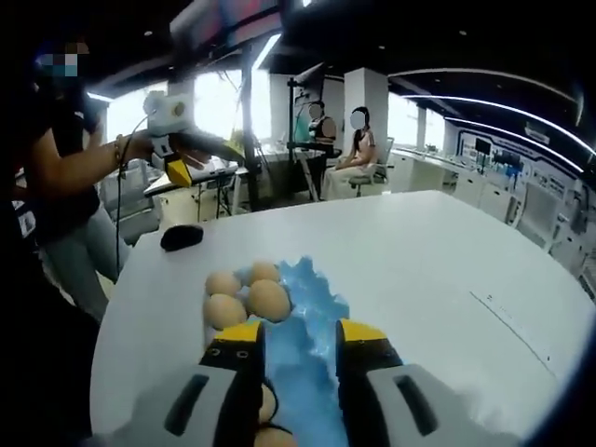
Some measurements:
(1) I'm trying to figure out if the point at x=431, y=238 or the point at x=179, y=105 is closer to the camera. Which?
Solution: the point at x=179, y=105
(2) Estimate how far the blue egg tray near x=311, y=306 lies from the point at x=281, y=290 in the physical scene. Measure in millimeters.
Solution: 39 millimeters
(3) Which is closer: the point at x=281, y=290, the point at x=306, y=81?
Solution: the point at x=281, y=290
